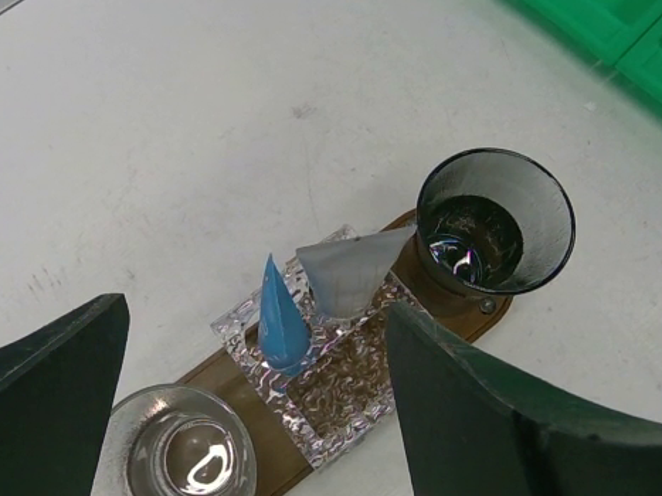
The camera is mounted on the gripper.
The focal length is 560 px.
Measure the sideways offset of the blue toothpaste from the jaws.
Looks like 0.4 inches right.
